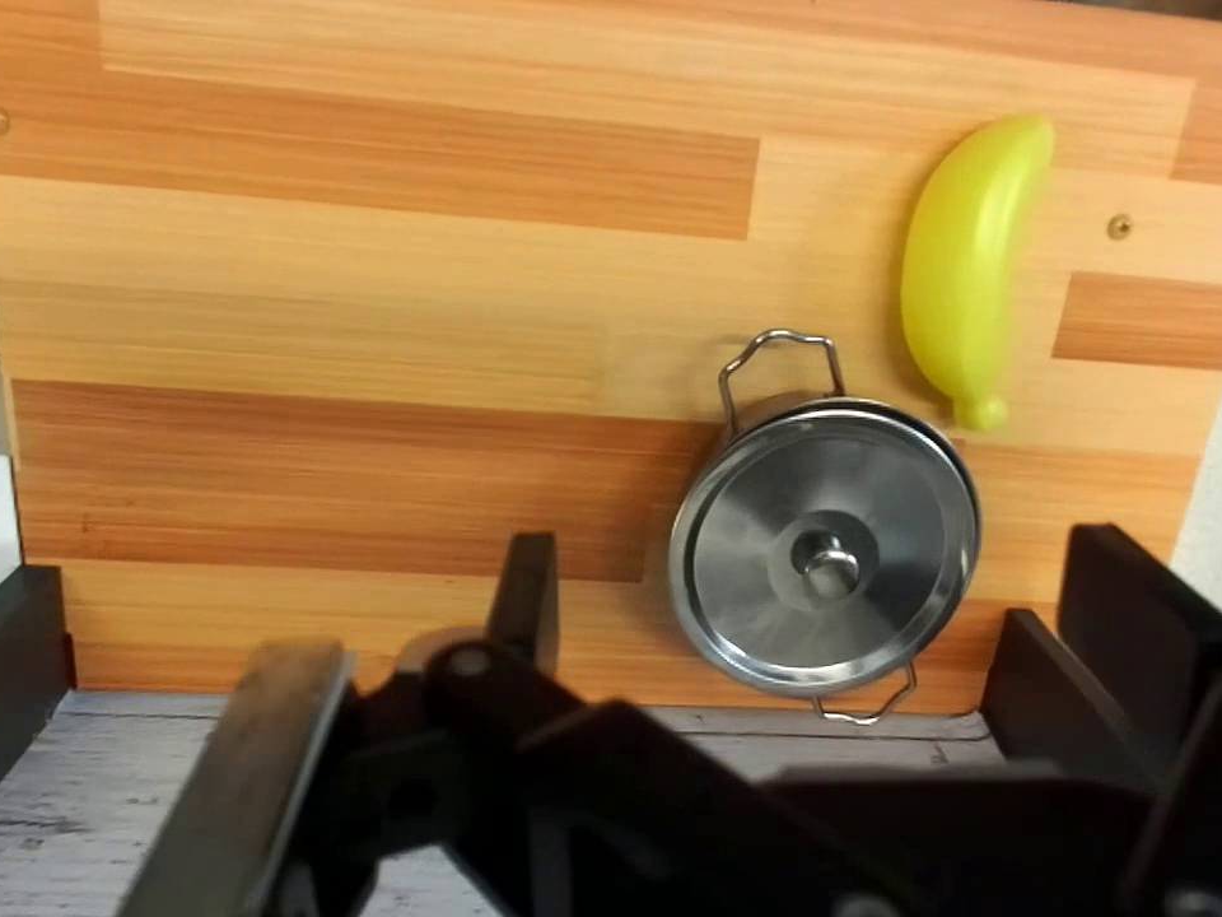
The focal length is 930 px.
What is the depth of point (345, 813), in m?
0.109
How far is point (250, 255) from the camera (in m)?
0.286
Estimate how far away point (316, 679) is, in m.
0.107
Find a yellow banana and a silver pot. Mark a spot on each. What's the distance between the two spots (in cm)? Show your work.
Yellow banana: at (980, 189), depth ≈ 27.2 cm
Silver pot: at (822, 552), depth ≈ 31.3 cm
Offset in the image plane ≈ 11.6 cm
Depth offset = 31.3 − 27.2 = 4.1 cm
Total distance = √(offset in the image plane² + depth offset²) = √(11.6² + 4.1²) = 12.3 cm
